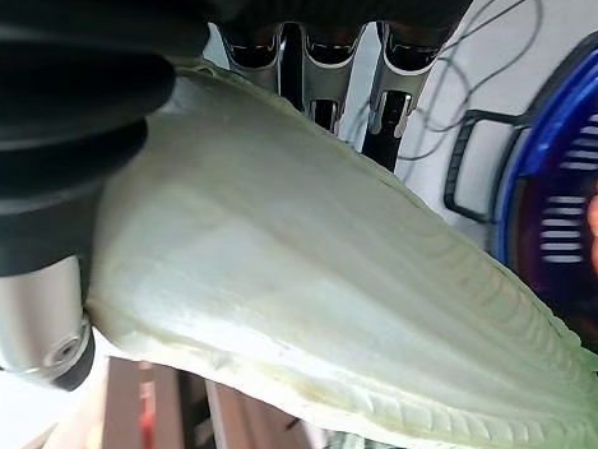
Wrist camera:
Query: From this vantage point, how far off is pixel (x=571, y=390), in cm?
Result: 15.1 cm from the camera.
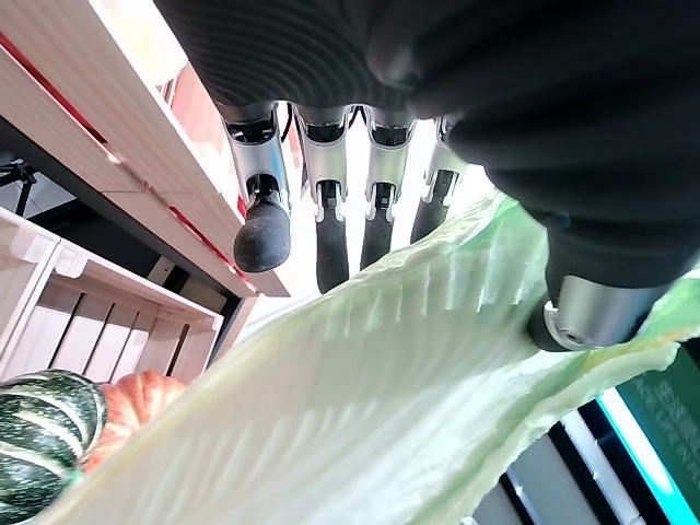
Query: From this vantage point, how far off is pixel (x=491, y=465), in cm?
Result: 13.3 cm from the camera.
